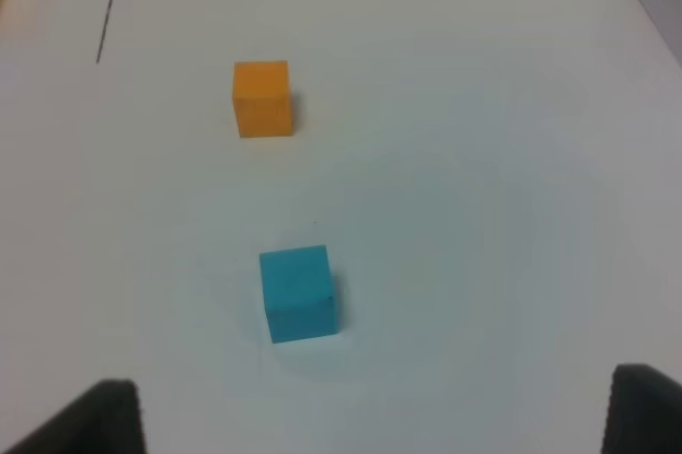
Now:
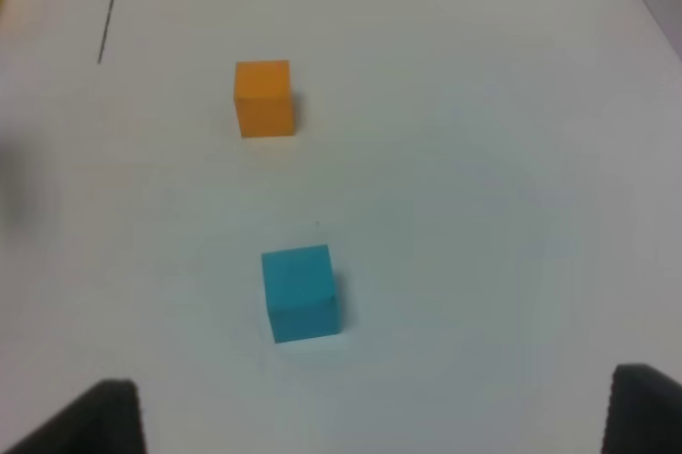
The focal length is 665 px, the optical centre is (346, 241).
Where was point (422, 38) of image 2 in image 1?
[420, 38]
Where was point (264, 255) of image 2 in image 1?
[261, 256]
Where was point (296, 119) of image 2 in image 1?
[294, 119]
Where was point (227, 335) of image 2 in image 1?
[224, 335]
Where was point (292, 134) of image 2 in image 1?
[291, 134]
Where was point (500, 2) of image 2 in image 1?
[499, 2]
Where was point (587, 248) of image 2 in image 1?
[584, 249]
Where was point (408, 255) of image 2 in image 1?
[406, 255]
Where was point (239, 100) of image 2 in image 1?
[237, 100]
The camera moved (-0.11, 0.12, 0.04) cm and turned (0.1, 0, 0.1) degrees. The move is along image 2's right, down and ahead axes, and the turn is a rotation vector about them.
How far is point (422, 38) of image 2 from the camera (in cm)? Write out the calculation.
Match in image 1: (420, 38)
Lens distortion: small
With the camera's turn undone = (420, 38) rotated by (-0.1, 0, -0.1) degrees = (420, 39)
Shift in x = 420 - 422 = -2 px, too small to triangulate
Depth ≈ 58.5 cm
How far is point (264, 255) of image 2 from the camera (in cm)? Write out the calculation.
Match in image 1: (261, 256)
Lens distortion: small
With the camera's turn undone = (261, 256) rotated by (-0.1, 0, -0.1) degrees = (261, 257)
Shift in x = 261 - 264 = -3 px, too small to triangulate
Depth ≈ 37.3 cm
